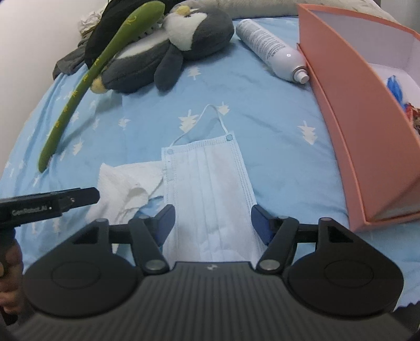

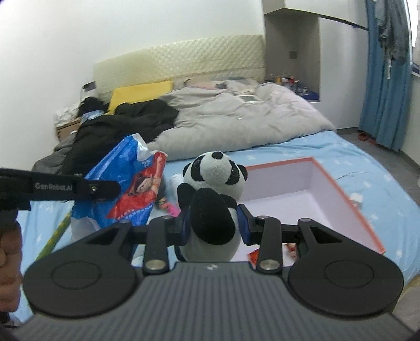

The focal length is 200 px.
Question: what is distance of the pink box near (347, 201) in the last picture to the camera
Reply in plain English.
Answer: About 0.34m from the camera.

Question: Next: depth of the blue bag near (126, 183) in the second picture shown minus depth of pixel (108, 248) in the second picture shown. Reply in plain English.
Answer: By about 0.14m.

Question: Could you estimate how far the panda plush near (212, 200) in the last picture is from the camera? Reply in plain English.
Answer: Depth: 0.12m.

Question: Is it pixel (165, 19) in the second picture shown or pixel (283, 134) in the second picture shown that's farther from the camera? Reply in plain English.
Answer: That would be pixel (165, 19) in the second picture shown.

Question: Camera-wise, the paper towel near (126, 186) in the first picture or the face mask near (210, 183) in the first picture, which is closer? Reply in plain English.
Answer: Closer: the paper towel

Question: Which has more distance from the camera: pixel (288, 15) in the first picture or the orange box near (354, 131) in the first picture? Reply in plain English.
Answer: Pixel (288, 15) in the first picture is the more distant one.

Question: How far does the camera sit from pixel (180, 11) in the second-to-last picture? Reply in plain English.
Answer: 0.30m or so.

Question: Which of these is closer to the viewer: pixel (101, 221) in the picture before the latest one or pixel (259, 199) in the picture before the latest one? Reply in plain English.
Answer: It looks like pixel (101, 221) in the picture before the latest one is nearer.

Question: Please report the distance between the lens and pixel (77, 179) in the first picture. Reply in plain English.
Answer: Estimated at 0.27m.

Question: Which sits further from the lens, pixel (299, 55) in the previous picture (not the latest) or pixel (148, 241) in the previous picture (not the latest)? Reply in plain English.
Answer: Pixel (299, 55) in the previous picture (not the latest), by depth.

